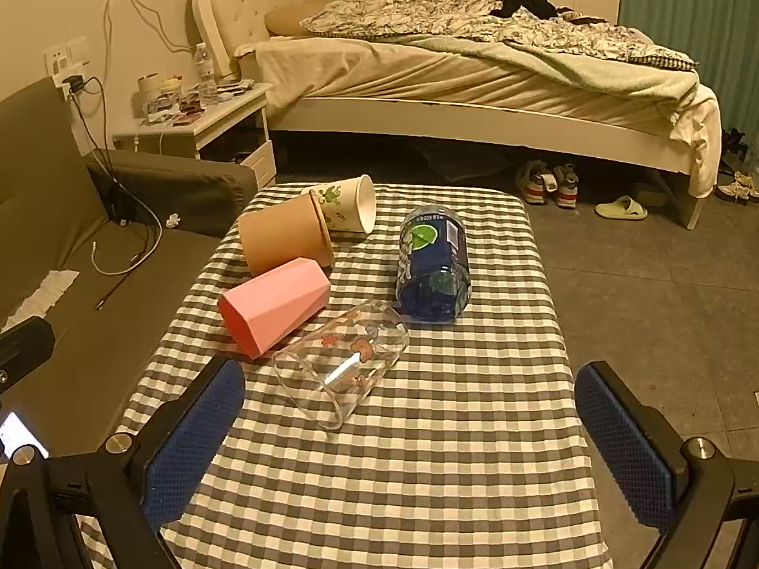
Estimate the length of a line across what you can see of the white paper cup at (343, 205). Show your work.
Physical span ≈ 5.9 cm
Edge pixels: (338, 181), (349, 231)
Span in pixels = √((349 − 338)² + (231 − 181)²) = 51 px
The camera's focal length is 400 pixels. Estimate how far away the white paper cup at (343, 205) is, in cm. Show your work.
Depth = focal length × physical span ÷ span in pixels = 400 × 5.9 ÷ 51 = 46.3 cm
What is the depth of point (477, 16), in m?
1.43
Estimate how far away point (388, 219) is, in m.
0.51
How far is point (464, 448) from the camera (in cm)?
27.1
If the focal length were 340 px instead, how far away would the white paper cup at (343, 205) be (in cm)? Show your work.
Depth = focal length × physical span ÷ span in pixels = 340 × 5.9 ÷ 51 = 39.3 cm
